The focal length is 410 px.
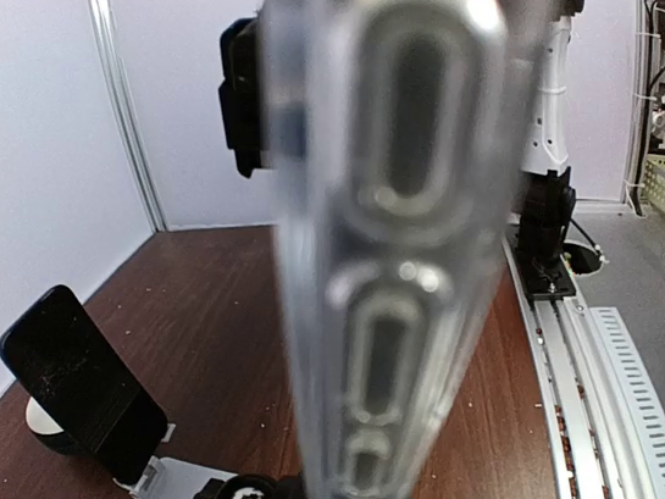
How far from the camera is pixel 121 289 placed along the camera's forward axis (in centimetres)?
66.0

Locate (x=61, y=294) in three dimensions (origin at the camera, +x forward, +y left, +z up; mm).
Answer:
(231, 181, -28)

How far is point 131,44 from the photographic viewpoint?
2.371ft

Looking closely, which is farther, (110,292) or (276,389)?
(110,292)

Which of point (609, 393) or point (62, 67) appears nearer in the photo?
point (609, 393)

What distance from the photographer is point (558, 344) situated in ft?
1.322

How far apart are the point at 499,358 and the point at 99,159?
794 mm

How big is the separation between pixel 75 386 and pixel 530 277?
0.513 m

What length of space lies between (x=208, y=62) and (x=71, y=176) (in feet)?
1.112

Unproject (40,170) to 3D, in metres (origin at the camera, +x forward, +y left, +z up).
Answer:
(0.588, 0.512, 0.145)

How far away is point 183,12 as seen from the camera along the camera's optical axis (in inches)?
26.57

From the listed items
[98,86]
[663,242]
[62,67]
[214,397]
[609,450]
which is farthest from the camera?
[98,86]

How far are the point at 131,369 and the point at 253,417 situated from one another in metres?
0.202

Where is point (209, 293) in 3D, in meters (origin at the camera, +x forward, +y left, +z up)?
(0.608, 0.189, -0.066)

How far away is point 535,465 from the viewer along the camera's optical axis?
0.286 meters

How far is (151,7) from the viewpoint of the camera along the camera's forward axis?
26.63 inches

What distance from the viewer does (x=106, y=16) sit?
685 millimetres

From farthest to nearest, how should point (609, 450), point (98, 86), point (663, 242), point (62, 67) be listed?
point (98, 86)
point (62, 67)
point (663, 242)
point (609, 450)

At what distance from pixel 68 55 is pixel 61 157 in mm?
211

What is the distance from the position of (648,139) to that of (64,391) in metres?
0.893

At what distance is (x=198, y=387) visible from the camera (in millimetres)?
433

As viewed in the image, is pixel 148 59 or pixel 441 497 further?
pixel 148 59

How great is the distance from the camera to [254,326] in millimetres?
518
